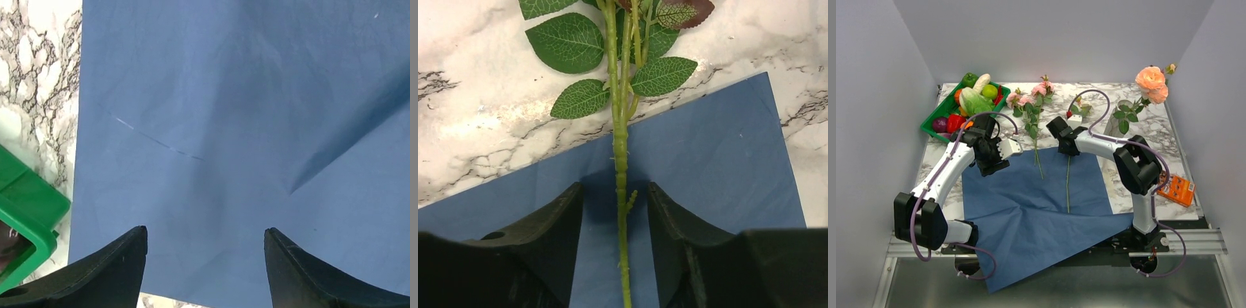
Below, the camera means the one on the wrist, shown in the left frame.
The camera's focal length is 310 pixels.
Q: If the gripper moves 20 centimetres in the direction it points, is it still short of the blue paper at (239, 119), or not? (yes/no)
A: No.
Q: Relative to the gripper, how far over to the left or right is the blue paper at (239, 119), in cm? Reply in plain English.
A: Compared with the fingertips, the blue paper at (239, 119) sits off to the side by 2.3 centimetres right.
